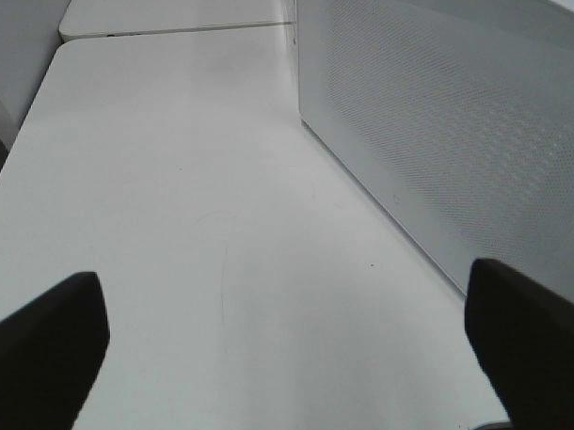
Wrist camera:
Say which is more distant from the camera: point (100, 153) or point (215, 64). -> Point (215, 64)
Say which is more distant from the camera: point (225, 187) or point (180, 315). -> Point (225, 187)
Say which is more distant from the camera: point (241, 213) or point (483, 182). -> Point (241, 213)
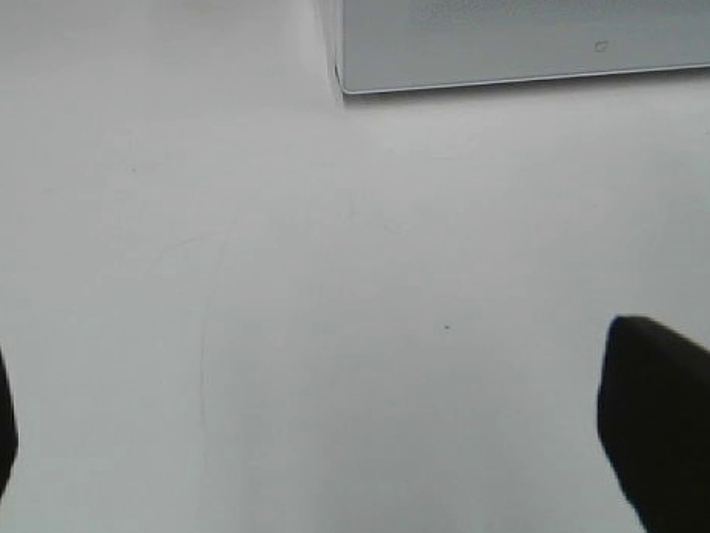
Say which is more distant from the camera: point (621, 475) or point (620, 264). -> Point (620, 264)
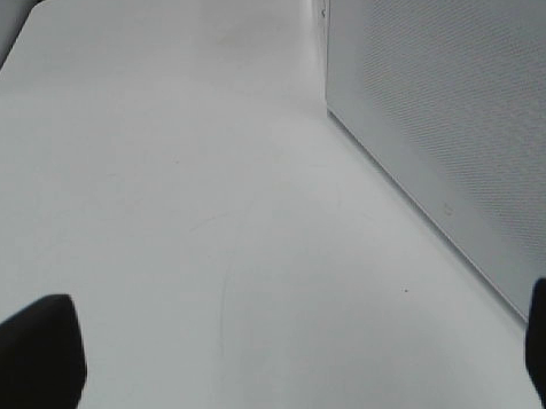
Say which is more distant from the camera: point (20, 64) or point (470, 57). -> Point (20, 64)
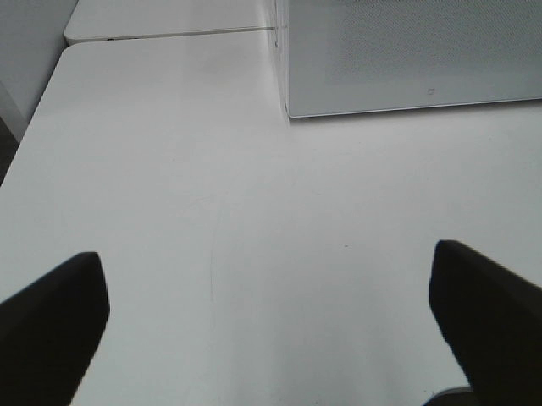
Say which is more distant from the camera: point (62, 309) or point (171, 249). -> Point (171, 249)
